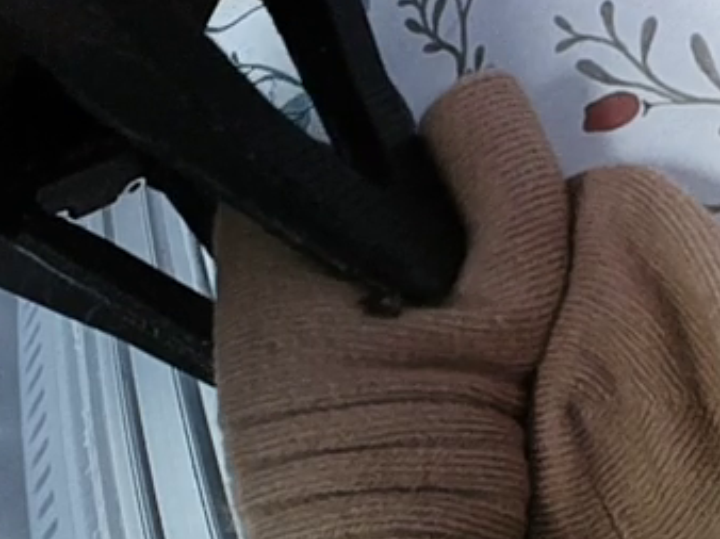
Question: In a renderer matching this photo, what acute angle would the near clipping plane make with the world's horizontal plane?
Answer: 49 degrees

